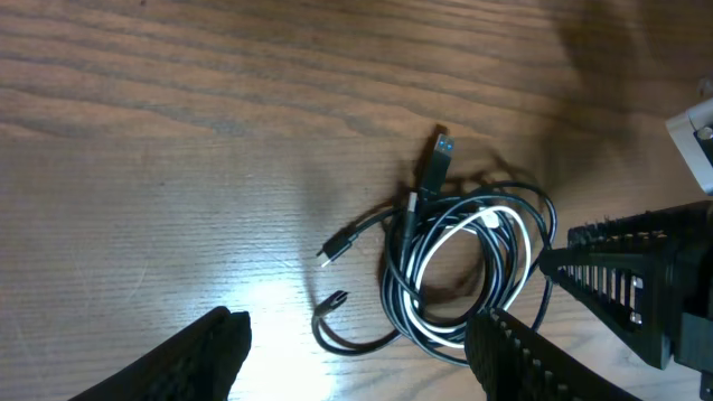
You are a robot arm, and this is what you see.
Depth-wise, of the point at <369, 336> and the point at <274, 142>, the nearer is the point at <274, 142>.
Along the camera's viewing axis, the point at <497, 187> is 0.271m out.
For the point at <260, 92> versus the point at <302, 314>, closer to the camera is the point at <260, 92>.
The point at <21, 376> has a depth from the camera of 0.216m.
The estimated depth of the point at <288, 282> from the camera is 0.247m.
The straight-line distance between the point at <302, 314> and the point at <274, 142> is 0.119m.
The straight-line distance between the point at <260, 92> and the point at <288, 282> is 0.125m.
